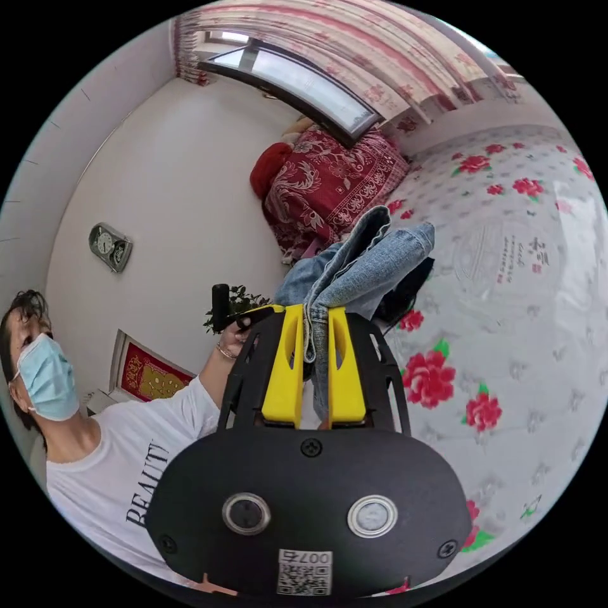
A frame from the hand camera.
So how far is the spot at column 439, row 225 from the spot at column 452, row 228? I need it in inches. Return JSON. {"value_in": 2.8}
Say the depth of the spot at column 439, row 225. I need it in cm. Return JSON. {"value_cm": 55.2}
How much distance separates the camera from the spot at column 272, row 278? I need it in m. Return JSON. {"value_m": 1.443}
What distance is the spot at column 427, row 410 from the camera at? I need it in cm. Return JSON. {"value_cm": 32.2}
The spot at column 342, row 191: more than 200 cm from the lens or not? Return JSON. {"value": false}
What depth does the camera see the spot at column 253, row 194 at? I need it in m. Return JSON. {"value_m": 1.203}
